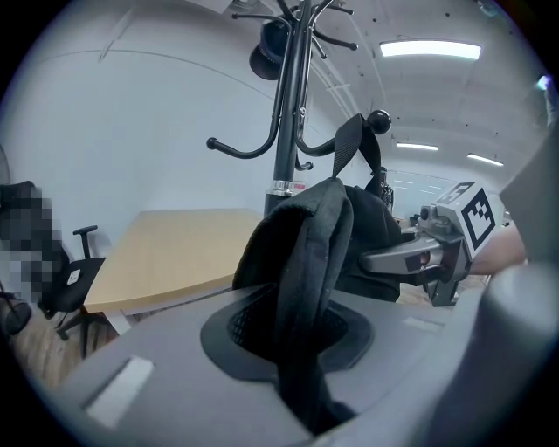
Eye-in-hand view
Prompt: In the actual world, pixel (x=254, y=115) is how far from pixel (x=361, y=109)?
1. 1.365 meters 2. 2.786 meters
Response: 2.

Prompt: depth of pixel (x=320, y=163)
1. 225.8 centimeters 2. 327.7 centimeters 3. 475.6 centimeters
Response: 1.

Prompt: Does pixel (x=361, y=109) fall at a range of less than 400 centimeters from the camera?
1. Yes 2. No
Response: 1.

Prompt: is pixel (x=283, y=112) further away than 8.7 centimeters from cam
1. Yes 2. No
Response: 1.

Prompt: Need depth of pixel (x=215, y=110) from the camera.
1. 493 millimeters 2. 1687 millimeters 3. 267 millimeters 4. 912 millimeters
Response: 4.

